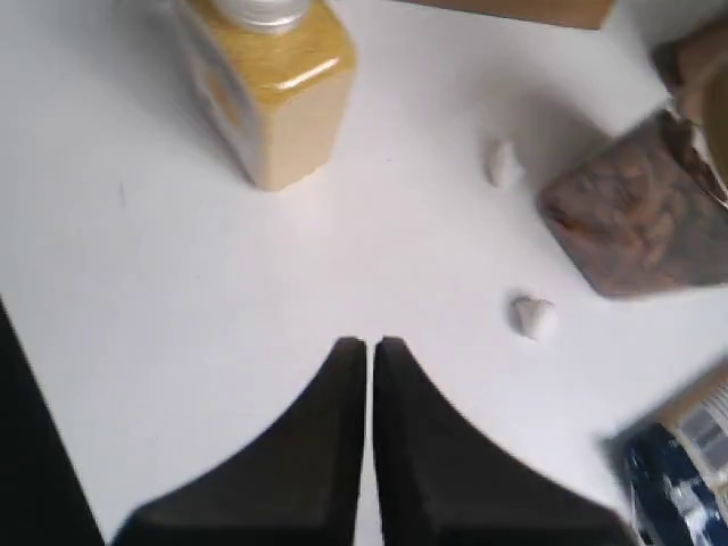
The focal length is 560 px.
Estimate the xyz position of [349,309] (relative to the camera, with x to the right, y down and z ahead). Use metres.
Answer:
(-0.008, 0.038, 0.354)

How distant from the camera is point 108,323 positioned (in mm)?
326

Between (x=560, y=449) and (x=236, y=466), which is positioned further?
(x=560, y=449)

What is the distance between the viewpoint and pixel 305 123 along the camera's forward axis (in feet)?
0.931

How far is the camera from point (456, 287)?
1.219ft

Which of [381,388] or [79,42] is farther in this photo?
[79,42]

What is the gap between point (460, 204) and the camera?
0.387 metres

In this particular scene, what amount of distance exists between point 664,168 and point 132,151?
0.302m

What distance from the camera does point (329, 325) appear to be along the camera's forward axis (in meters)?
0.350

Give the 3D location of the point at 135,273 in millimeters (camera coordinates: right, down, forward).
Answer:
(-135, 14, 335)

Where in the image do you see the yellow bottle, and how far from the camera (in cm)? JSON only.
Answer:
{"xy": [267, 91], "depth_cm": 24.4}

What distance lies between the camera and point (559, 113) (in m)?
0.419

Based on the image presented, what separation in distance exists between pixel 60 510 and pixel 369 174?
0.262 meters

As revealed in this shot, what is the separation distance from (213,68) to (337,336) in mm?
171

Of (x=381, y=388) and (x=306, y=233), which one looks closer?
(x=381, y=388)

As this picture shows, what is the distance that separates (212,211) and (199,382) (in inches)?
4.12

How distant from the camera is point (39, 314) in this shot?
320 millimetres

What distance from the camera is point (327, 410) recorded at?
8.4 centimetres
